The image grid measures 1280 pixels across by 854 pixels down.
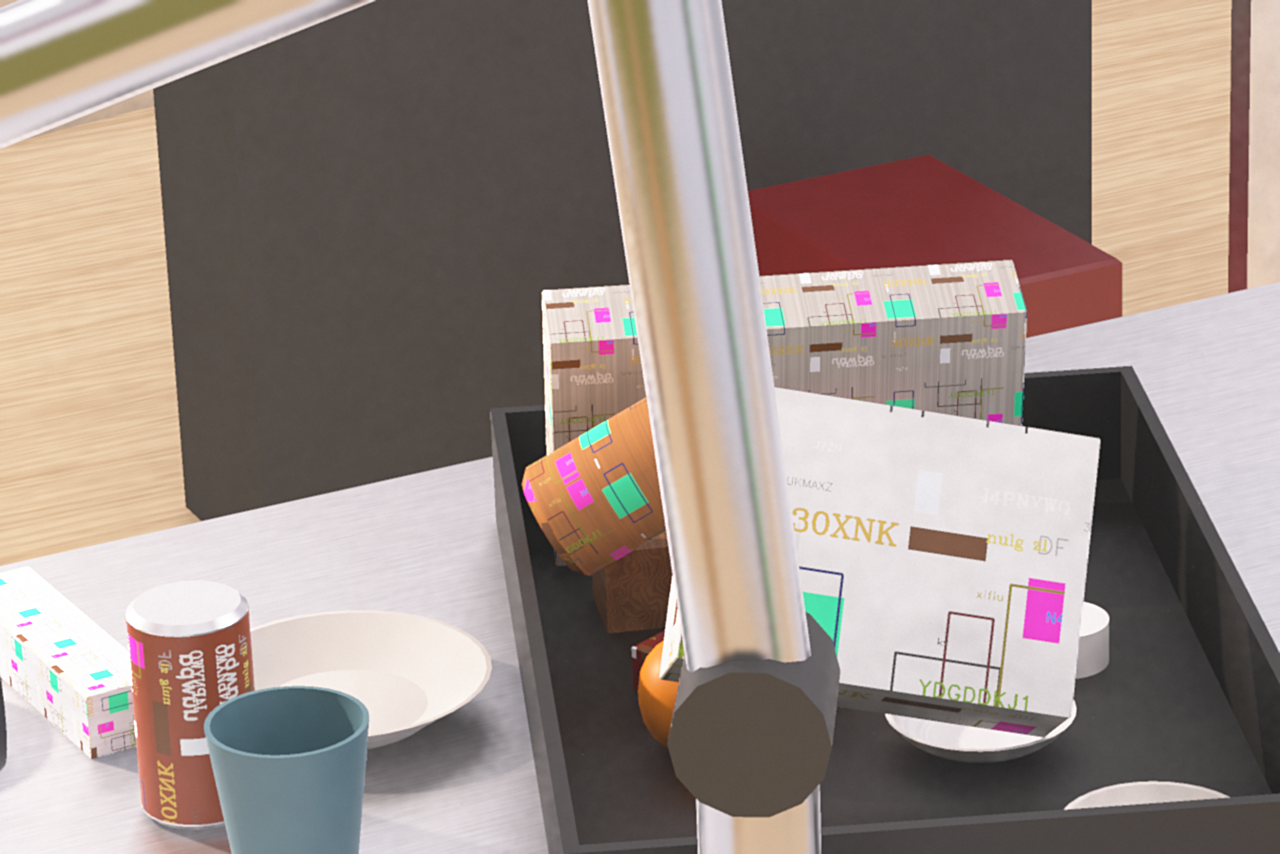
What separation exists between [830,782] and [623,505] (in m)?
0.22

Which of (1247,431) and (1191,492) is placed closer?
(1191,492)

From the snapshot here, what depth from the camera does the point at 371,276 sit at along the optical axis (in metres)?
4.30

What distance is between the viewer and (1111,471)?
2.95 m

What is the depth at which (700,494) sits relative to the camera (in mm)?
2158

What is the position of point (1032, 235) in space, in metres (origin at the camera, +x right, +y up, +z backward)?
(0.347, 0.169, -4.173)

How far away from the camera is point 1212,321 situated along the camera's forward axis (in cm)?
320.9

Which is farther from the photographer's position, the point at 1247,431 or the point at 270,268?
the point at 270,268

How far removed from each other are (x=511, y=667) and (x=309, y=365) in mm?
1594

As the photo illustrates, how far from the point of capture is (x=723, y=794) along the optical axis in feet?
7.22

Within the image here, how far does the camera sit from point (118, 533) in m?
4.48

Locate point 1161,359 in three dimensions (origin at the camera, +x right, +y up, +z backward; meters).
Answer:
(0.347, 0.045, -3.148)

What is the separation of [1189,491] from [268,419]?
1685 millimetres

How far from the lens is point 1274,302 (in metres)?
3.24

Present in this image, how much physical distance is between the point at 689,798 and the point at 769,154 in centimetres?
194.2

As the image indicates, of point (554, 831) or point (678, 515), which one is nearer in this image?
point (678, 515)

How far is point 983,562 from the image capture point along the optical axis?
2.53 meters

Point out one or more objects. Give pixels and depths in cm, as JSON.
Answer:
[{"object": "box", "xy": [65, 665], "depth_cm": 266.9}]
